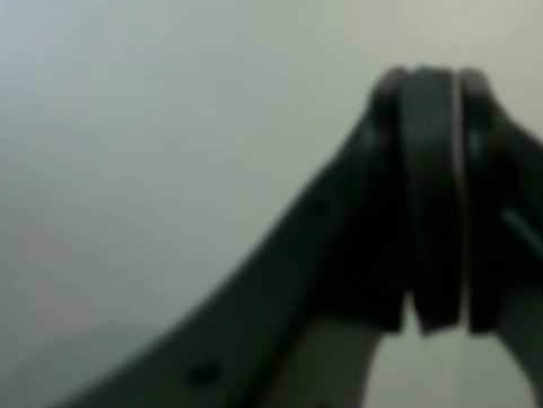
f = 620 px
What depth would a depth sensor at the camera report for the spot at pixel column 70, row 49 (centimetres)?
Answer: 18.8 cm
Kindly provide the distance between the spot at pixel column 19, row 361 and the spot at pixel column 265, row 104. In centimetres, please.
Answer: 8.8 cm
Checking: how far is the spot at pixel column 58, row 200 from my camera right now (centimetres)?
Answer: 18.4 cm
